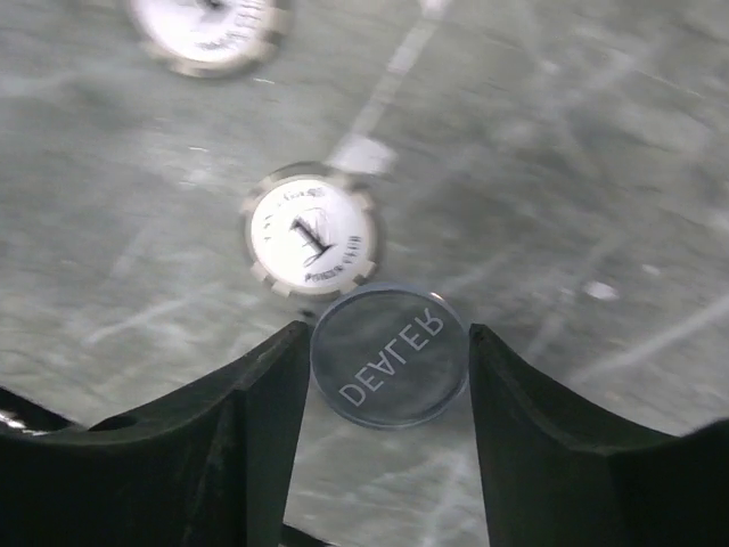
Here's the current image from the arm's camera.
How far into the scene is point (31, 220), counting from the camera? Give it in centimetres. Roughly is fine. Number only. 15
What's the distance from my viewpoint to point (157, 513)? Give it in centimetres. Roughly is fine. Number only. 6
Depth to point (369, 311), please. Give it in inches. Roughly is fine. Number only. 6
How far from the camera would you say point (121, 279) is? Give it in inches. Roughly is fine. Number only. 6
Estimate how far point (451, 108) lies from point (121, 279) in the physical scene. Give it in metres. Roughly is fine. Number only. 0.11
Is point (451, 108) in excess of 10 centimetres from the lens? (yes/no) yes
